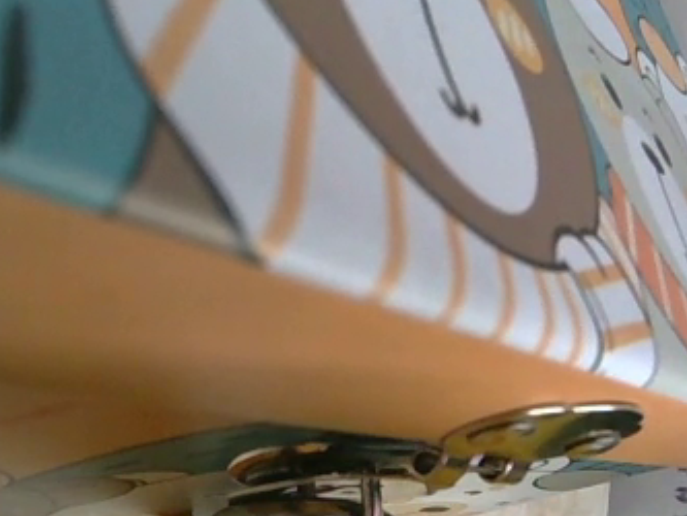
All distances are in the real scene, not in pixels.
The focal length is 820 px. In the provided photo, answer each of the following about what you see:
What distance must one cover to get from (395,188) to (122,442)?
32 mm

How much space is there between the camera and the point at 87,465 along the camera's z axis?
0.227ft

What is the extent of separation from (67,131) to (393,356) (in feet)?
0.084

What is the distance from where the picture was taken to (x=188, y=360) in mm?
47

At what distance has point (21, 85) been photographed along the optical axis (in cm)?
3.1

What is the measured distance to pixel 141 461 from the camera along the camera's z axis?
2.71 inches

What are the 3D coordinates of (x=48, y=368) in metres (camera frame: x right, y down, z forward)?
(-0.017, 0.006, 0.046)

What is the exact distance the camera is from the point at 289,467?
0.073 meters

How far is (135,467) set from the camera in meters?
0.071

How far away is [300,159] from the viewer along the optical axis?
41 millimetres

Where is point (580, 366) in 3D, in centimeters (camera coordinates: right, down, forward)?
(1.6, 0.8, 5.7)

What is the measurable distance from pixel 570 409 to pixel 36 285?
4.5 centimetres

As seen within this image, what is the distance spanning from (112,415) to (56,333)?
0.016 meters

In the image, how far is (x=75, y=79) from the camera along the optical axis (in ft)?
0.107

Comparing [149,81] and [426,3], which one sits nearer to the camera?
[149,81]

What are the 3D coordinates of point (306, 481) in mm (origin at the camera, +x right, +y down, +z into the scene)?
(-4, 21, 76)

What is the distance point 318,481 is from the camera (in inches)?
2.99

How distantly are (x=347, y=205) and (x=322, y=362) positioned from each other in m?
0.012

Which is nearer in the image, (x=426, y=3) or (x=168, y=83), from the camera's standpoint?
(x=168, y=83)
